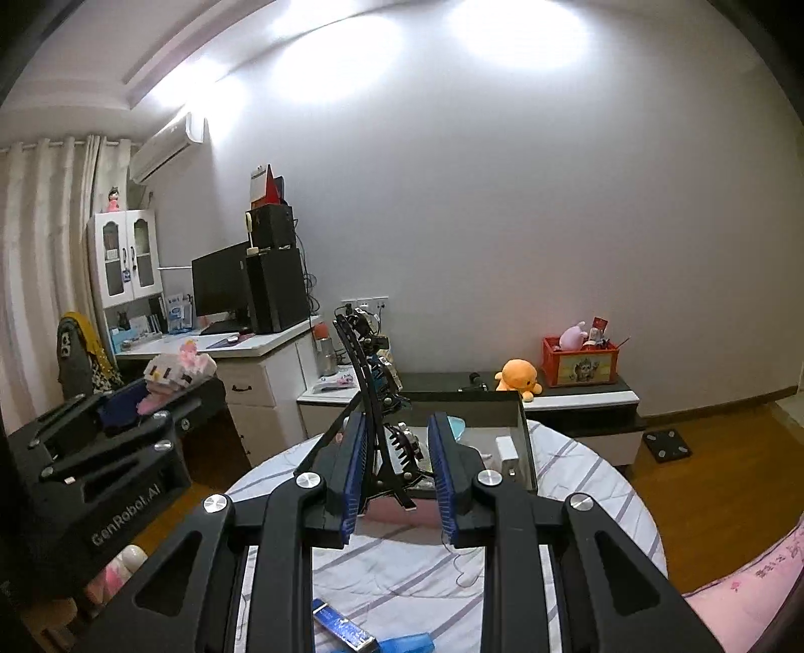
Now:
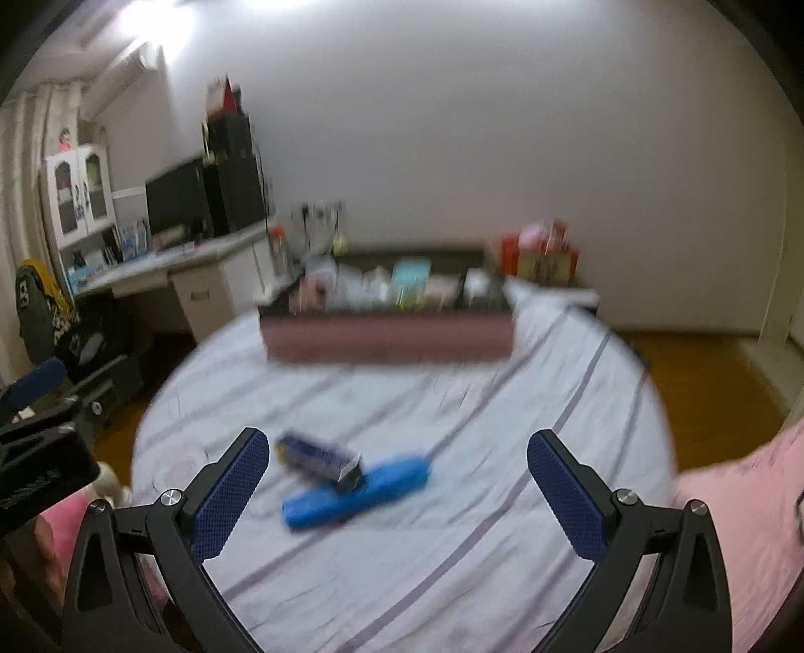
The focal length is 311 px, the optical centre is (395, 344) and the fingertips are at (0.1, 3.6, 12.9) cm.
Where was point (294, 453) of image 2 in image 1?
[321, 620]
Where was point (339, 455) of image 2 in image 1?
[357, 632]
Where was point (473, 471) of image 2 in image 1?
[472, 648]
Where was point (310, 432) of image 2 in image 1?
[337, 598]
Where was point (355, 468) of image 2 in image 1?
[370, 643]
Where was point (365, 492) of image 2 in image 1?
out of view
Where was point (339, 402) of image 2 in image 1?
[364, 572]
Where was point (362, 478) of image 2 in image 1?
[376, 649]
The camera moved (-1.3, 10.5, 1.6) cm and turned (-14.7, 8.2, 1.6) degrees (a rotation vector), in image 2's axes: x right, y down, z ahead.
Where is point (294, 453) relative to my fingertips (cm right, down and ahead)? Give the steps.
Match in image 1: (321, 620)
Lens distortion: too large to triangulate
Estimated depth ~ 20.1 cm
Right of the camera ~ -7.1 cm
Down from the camera ~ 7.7 cm
Offset = (right, down, depth) - fingertips = (-7.1, 7.7, 20.1) - (0.1, 3.6, 12.9) = (-7.2, 4.1, 7.2) cm
Between the fingers? no
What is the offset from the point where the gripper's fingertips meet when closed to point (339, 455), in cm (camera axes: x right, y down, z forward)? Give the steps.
Match in image 1: (357, 632)
Lens distortion: too large to triangulate
Estimated depth ~ 19.1 cm
Right of the camera ~ -3.7 cm
Down from the camera ~ 7.2 cm
Offset = (right, down, depth) - fingertips = (-3.7, 7.2, 19.1) - (0.1, 3.6, 12.9) = (-3.8, 3.6, 6.2) cm
Between the fingers? no
